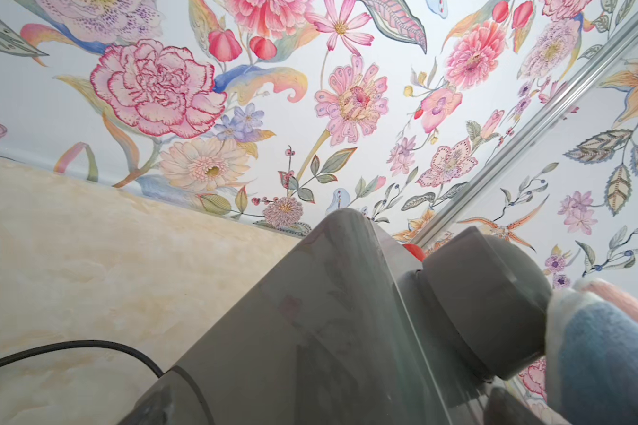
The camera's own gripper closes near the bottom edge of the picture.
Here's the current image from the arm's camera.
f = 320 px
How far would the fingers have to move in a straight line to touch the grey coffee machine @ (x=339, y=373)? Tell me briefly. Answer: About 1.9 centimeters straight-line.
